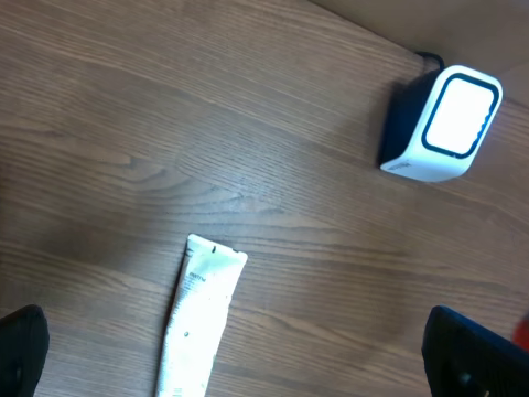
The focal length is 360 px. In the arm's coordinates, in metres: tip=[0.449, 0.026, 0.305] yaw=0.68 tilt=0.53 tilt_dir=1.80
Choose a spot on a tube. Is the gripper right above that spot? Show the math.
Tube: at (212, 264)
Going straight down, the gripper lands at: (159, 234)
Offset right in the picture ~ 0.057 m
Offset up in the picture ~ -0.032 m
Picture right, in the arm's axes = (cos(yaw), sin(yaw)) = (cos(0.68), sin(0.68)) = (0.778, 0.629)
Picture up, in the arm's axes = (-sin(yaw), cos(yaw)) = (-0.629, 0.778)
Move = offset right * picture right + offset up * picture up = 0.057 * (0.778, 0.629) + (-0.032) * (-0.629, 0.778) = (0.064, 0.011) m
Goal = tip + move = (0.449, 0.026) + (0.064, 0.011) = (0.513, 0.037) m
Distance to move = sqrt(0.064**2 + 0.011**2) = 0.065 m
Lined up (within 0.02 m)? 0.065 >= 0.02, so no
